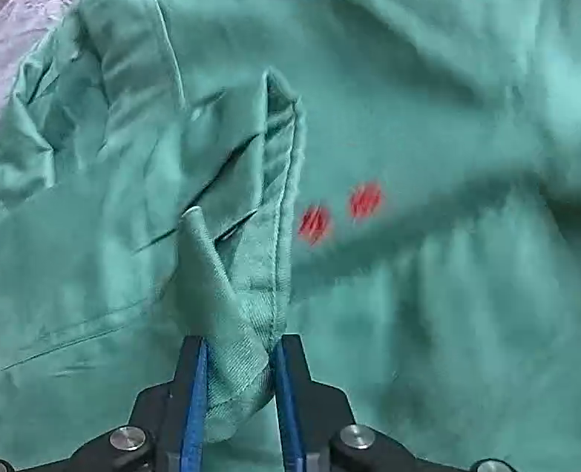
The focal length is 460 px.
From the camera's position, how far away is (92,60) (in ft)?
0.820

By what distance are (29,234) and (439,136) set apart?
0.718 feet

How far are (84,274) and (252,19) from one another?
0.480ft

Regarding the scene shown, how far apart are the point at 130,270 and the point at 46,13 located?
338mm

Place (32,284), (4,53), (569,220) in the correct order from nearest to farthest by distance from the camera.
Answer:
(569,220) → (32,284) → (4,53)

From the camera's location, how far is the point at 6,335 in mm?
222

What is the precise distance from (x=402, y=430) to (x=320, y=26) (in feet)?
0.543

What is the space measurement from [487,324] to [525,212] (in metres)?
0.038

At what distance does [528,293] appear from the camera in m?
0.132

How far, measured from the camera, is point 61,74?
24.9 centimetres

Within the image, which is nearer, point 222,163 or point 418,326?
point 418,326

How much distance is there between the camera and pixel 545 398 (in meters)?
0.122

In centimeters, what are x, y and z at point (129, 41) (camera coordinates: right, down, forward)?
(-8.8, -10.9, 23.0)

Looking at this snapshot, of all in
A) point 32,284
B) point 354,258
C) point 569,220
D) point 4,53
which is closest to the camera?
point 569,220

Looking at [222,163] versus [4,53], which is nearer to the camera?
[222,163]

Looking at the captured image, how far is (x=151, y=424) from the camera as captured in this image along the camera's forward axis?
8.1 cm

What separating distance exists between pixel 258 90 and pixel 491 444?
0.536ft

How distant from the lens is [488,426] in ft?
0.423

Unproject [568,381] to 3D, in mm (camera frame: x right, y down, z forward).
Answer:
(87, 44, 119)

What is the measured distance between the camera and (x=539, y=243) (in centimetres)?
13.4

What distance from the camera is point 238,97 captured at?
194 millimetres

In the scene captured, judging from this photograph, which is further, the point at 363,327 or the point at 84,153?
the point at 84,153

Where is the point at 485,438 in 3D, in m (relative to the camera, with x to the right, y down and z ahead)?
(0.064, 0.064, 0.128)
